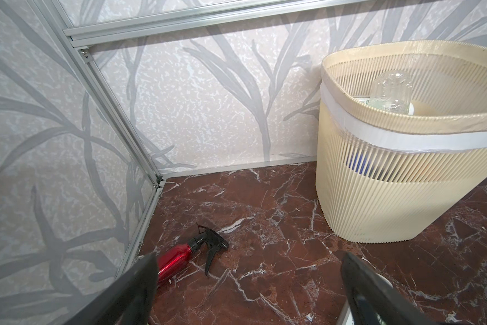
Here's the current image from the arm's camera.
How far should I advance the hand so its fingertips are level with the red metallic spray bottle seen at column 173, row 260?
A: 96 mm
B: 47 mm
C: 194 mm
C
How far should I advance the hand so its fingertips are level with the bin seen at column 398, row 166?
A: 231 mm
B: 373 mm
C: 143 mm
C
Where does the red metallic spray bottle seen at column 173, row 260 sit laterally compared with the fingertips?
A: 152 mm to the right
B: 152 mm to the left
B
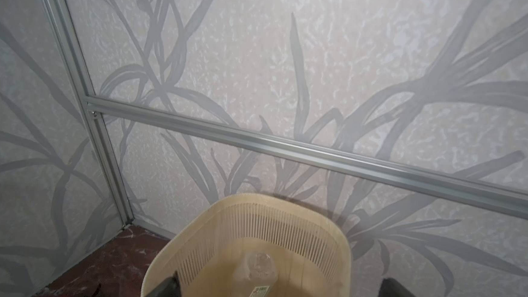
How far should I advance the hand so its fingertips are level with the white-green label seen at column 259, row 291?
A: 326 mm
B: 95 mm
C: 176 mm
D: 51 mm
C
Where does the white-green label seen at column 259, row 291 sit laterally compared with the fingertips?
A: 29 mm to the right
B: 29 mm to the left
B
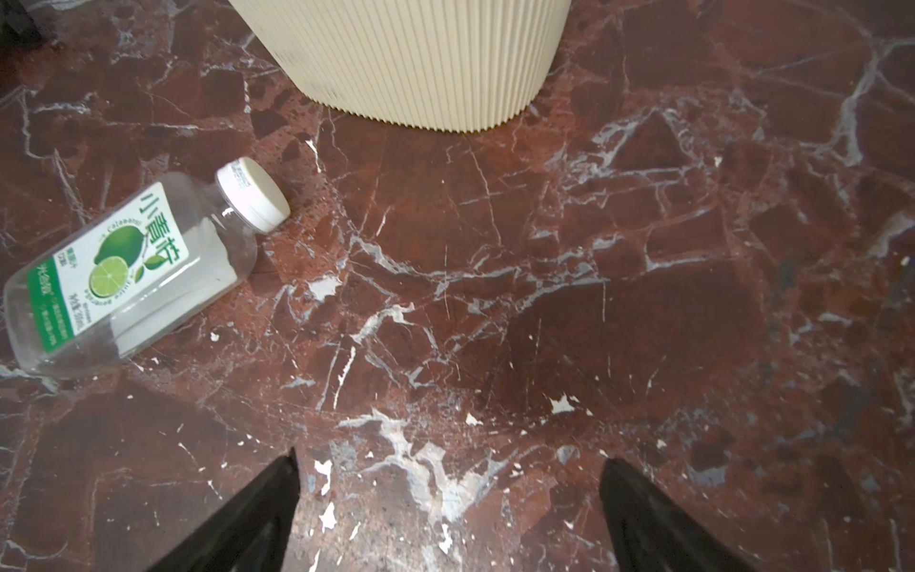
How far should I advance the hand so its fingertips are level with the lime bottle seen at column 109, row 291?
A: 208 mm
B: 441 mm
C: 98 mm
C
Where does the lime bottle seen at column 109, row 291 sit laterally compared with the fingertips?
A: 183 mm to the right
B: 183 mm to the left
B
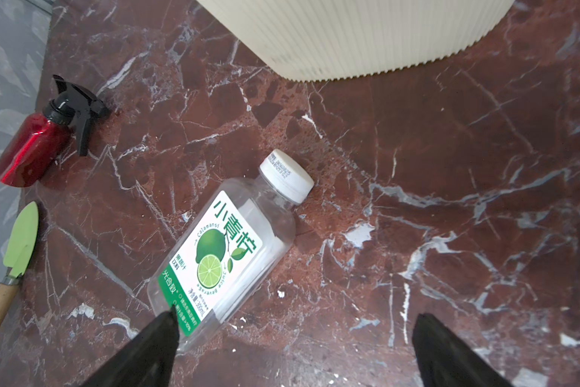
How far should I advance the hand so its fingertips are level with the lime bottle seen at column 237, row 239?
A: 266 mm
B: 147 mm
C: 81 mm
C
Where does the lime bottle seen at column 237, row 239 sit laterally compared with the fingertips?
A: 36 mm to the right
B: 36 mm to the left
B
